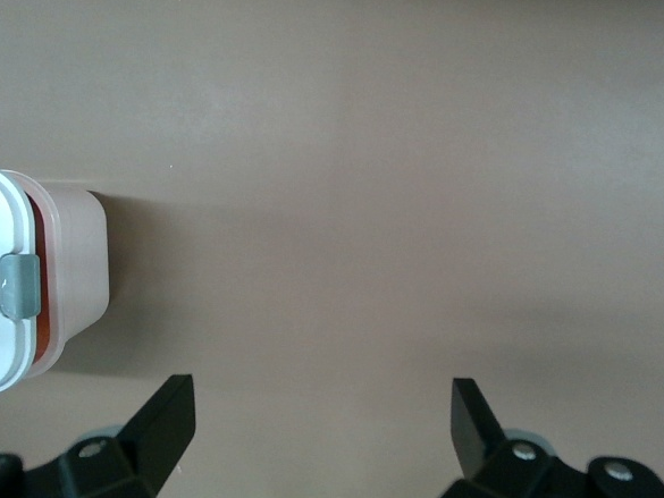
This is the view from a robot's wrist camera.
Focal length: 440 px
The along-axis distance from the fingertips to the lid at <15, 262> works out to 28.5 cm.
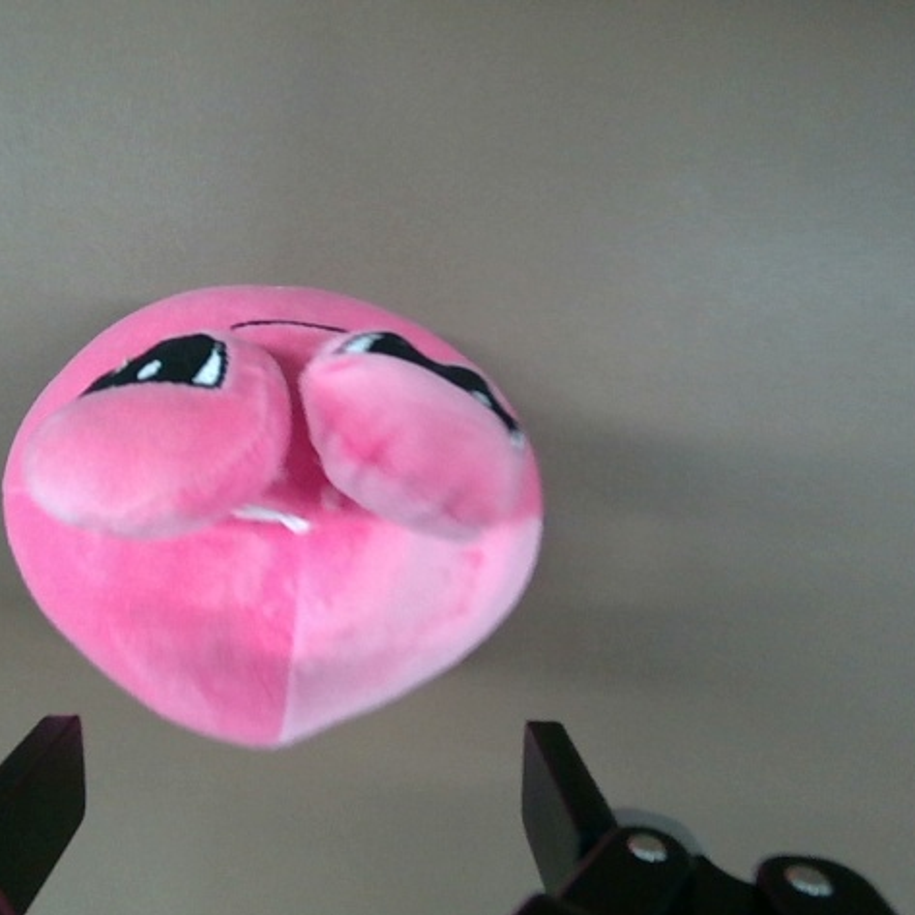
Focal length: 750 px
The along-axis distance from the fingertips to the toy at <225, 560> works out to 4.1 cm.
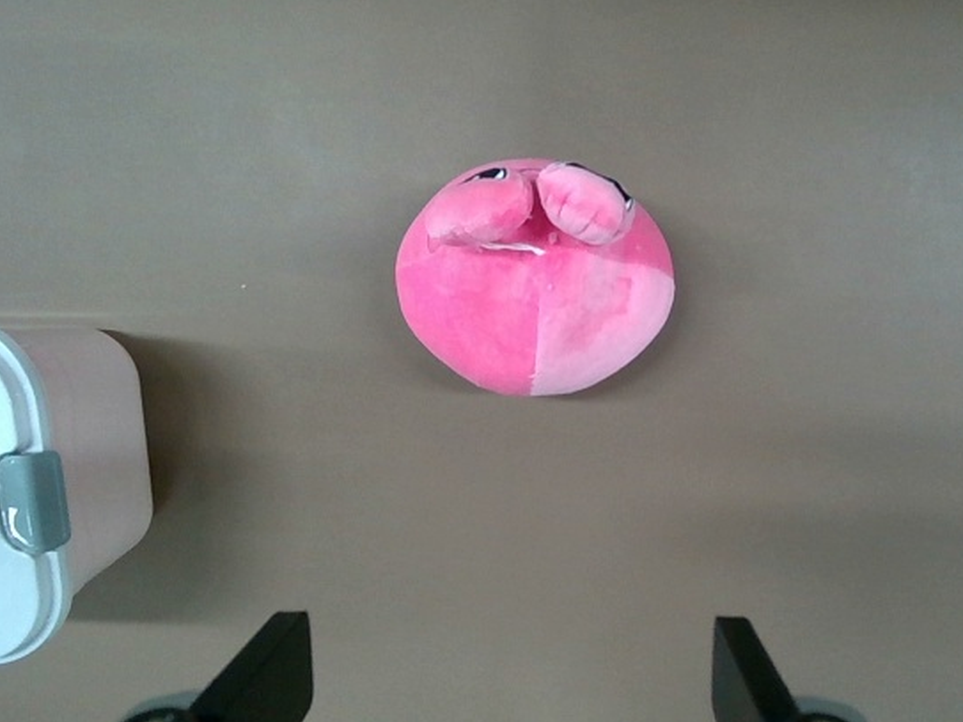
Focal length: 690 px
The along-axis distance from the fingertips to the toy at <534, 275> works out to 25.1 cm.
